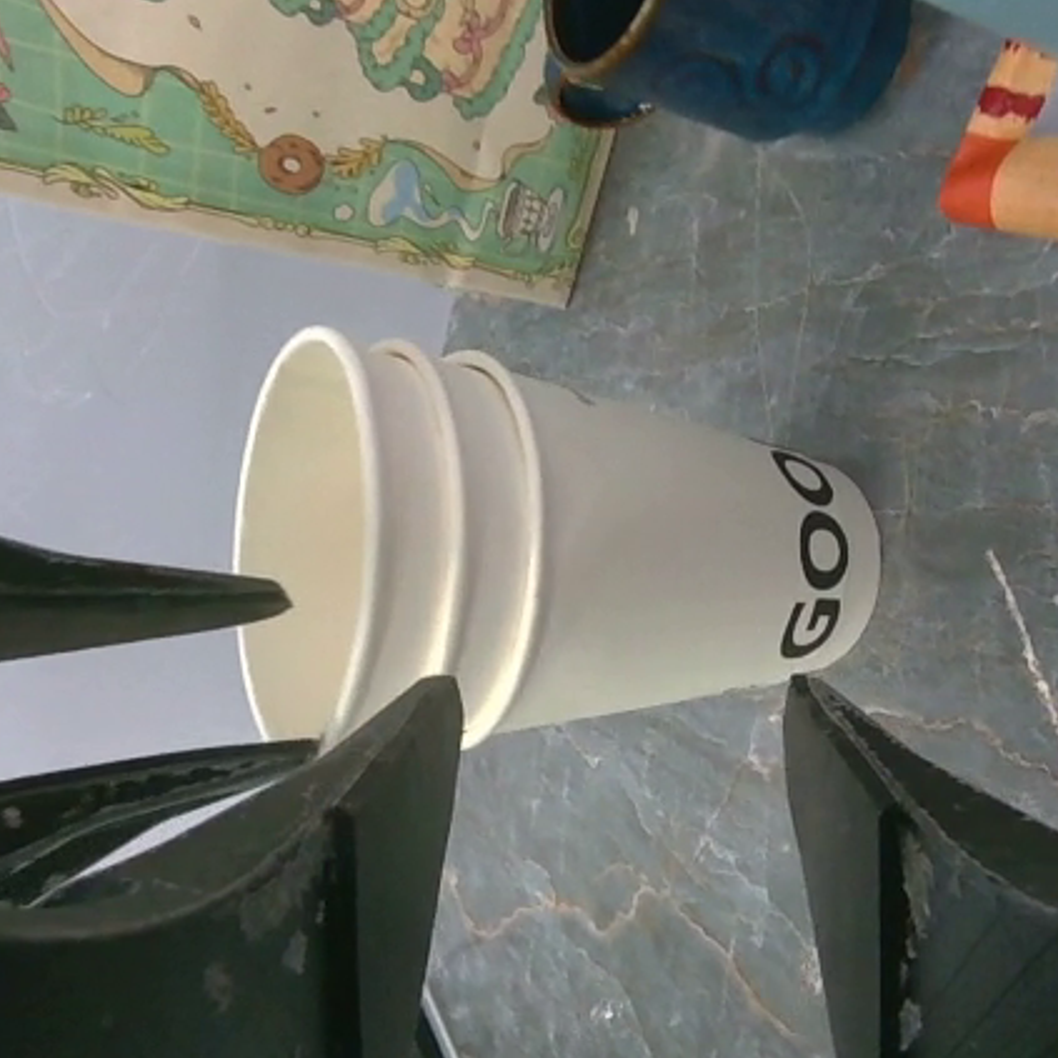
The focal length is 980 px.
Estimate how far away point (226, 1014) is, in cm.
6.3
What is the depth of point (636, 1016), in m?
0.34
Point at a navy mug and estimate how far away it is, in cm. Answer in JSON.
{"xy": [754, 46], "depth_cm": 23.3}
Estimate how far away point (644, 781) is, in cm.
34.4
